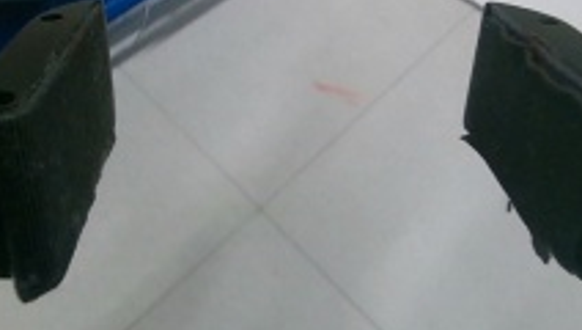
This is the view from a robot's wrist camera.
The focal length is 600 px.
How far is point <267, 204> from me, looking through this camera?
15.5 cm
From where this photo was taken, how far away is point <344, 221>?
15.5 cm
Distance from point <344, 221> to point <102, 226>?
6.1 cm
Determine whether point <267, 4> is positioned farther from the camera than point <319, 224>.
Yes
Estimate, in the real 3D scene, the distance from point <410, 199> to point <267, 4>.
7.3 cm
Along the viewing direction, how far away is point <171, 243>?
14.8 cm
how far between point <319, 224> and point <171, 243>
3.7 cm
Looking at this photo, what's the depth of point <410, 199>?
15.9 cm
